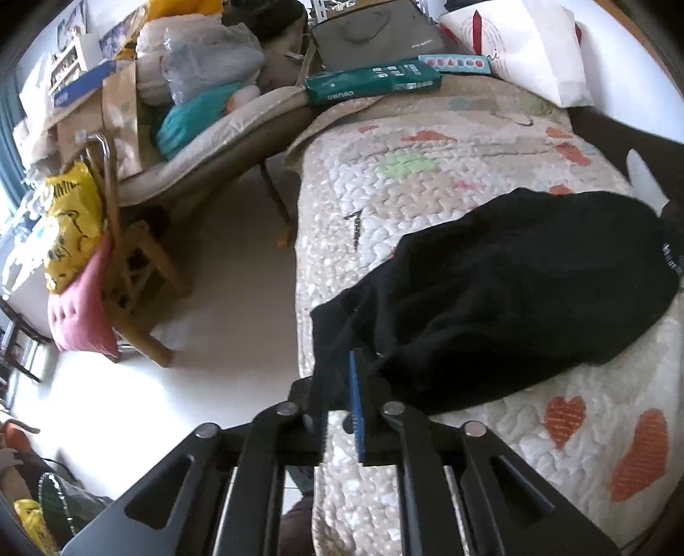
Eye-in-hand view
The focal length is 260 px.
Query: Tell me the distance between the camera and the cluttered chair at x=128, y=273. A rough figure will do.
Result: 51 centimetres
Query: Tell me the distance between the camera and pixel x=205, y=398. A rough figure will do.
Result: 54 centimetres
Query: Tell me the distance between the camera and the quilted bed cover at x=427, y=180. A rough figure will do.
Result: 31 centimetres
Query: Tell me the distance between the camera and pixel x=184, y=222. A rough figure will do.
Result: 107 centimetres
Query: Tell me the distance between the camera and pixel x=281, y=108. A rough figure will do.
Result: 45 centimetres
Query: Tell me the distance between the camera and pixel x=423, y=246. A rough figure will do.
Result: 20 centimetres
